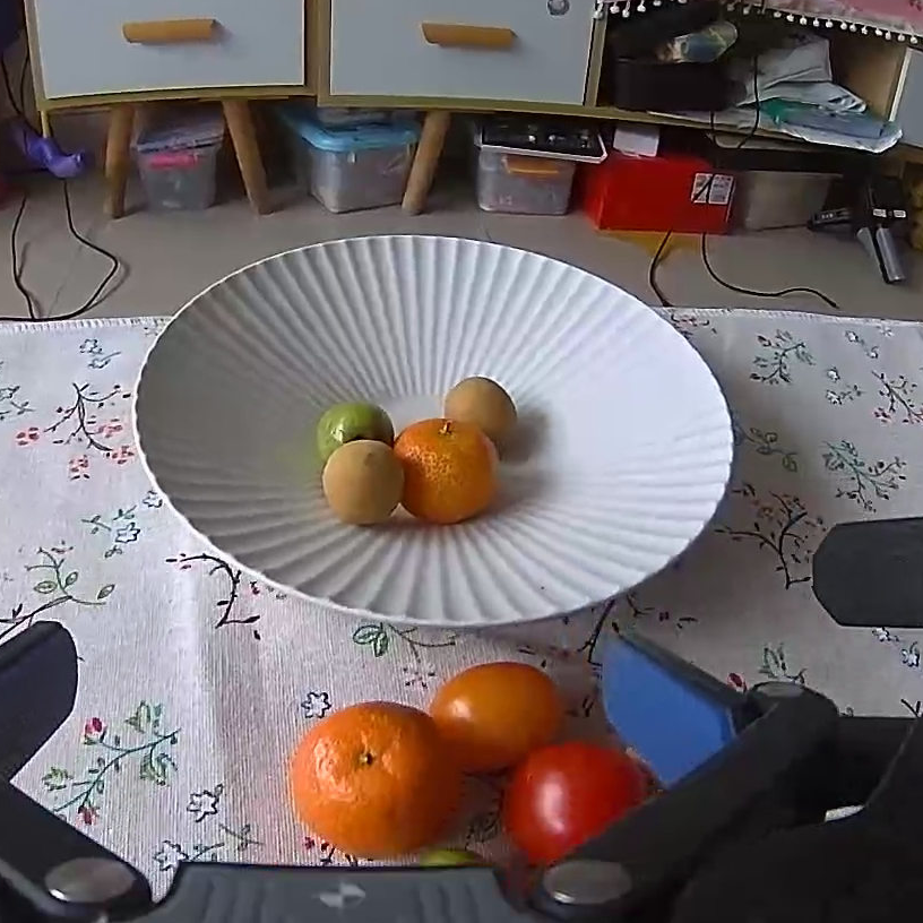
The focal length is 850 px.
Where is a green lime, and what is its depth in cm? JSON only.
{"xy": [352, 430], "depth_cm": 28.1}
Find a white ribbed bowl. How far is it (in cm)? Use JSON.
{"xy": [592, 479], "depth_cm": 28.4}
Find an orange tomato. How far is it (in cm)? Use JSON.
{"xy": [497, 715], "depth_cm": 20.9}
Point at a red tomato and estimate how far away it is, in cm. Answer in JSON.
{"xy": [572, 800], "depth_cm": 18.5}
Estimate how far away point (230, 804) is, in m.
0.21
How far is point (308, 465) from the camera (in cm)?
29.7
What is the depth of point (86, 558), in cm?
27.9
